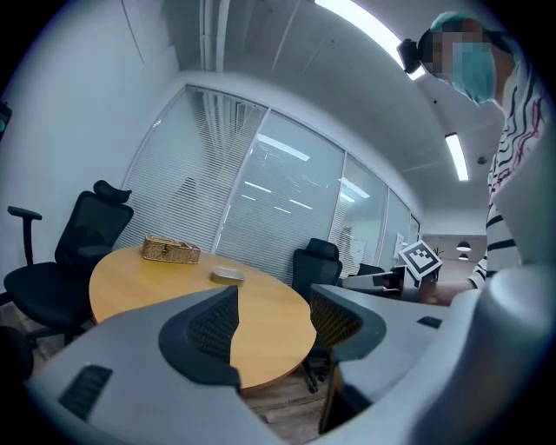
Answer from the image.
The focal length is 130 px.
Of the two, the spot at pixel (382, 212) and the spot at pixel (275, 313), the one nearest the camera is the spot at pixel (275, 313).
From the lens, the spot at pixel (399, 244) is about 6.8 feet away.
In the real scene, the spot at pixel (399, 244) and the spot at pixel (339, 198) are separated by 6.2 feet, point to point.
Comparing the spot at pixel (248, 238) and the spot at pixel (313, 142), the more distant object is the spot at pixel (313, 142).
